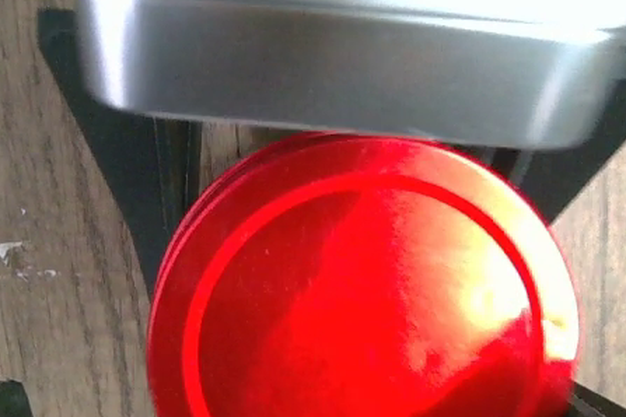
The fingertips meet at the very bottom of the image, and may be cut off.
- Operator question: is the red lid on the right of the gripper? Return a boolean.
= true
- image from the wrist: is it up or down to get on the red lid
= up
